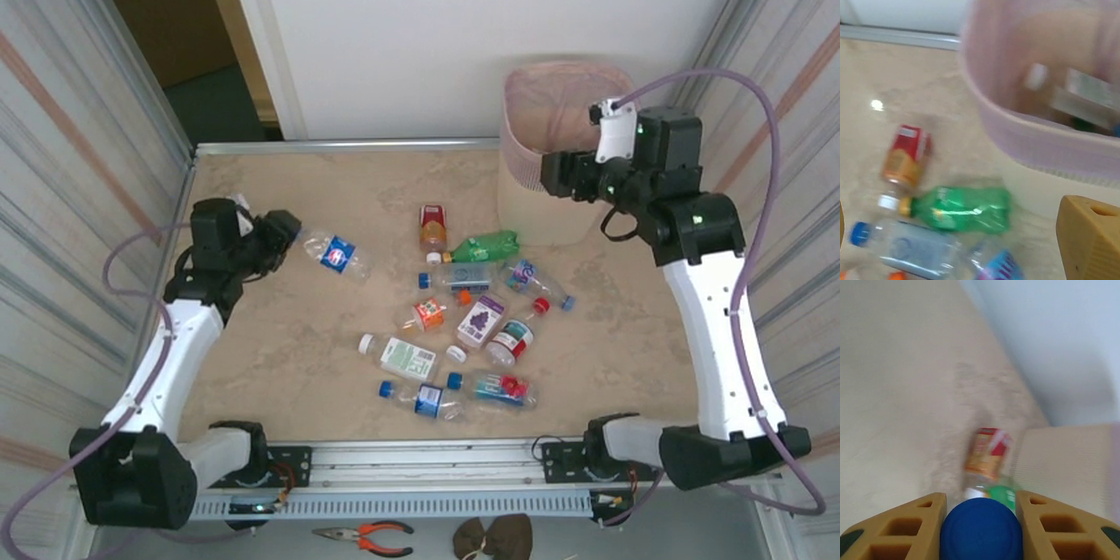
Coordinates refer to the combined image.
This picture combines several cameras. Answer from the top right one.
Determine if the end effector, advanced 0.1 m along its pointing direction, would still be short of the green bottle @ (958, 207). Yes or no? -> Yes.
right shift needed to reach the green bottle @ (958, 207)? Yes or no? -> Yes.
